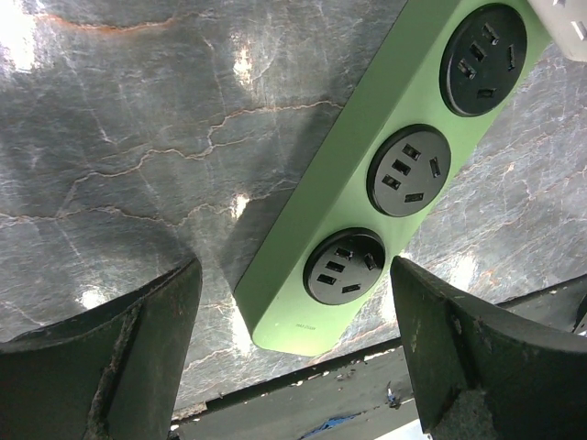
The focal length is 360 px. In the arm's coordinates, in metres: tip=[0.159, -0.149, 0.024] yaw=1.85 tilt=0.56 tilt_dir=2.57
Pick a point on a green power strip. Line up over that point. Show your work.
Green power strip: at (396, 95)
Where the gripper would land: (294, 266)
Error right in the picture ≈ 0.036 m
Error up in the picture ≈ 0.065 m
Picture right, in the arm's axes = (cos(yaw), sin(yaw)) = (cos(1.85), sin(1.85)) = (-0.276, 0.961)
Picture up, in the arm's axes = (-sin(yaw), cos(yaw)) = (-0.961, -0.276)
Move = error right × picture right + error up × picture up = 0.036 × (-0.276, 0.961) + 0.065 × (-0.961, -0.276) = (-0.072, 0.017) m
Goal = tip + move = (0.159, -0.149) + (-0.072, 0.017) = (0.087, -0.132) m
Length of the move = √((-0.072)² + 0.017²) = 0.074 m
Lined up to begin with (within 0.02 m)? 0.074 ≥ 0.02, so no
